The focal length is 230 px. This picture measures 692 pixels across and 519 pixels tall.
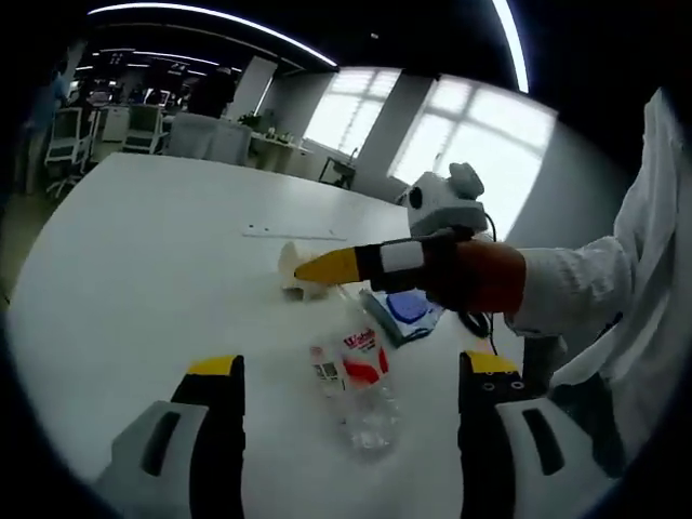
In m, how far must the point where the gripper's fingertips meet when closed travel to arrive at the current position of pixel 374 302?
0.236

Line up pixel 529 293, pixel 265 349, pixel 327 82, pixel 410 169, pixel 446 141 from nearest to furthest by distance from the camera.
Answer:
pixel 529 293 < pixel 265 349 < pixel 446 141 < pixel 410 169 < pixel 327 82

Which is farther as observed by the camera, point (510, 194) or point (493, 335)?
point (510, 194)

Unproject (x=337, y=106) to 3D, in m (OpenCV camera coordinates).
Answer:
(-0.272, -2.818, 3.613)

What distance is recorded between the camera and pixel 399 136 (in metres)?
2.780

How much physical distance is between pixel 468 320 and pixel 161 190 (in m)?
0.790

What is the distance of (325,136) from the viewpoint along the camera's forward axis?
12.515ft

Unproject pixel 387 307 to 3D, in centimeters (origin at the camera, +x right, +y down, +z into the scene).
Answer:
(6.2, 8.9, 38.8)

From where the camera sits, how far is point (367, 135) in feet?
10.500

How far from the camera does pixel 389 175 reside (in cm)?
293.9

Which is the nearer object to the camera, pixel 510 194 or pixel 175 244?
pixel 175 244

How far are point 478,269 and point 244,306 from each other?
0.262 metres

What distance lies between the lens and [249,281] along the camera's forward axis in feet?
0.986

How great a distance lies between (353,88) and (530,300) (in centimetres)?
450.5

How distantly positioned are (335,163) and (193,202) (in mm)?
2950

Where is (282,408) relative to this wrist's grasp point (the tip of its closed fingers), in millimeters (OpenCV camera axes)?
(-62, 89, 44)

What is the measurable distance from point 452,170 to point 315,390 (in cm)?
25.9

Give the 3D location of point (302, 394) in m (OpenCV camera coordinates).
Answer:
(-0.050, 0.136, 0.192)

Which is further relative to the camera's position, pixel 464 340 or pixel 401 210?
pixel 401 210

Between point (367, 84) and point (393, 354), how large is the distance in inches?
167.62

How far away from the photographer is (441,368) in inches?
12.10

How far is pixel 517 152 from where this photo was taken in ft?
5.972

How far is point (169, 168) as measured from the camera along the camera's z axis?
1.671 ft

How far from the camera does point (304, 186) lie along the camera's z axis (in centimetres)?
95.6

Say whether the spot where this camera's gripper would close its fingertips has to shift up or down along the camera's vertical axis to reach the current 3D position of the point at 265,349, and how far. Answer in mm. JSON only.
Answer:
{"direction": "down", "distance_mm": 51}

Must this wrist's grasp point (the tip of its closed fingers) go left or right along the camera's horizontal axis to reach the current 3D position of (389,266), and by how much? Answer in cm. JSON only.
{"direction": "right", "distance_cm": 3.0}

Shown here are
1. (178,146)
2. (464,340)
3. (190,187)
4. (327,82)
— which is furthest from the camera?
(327,82)
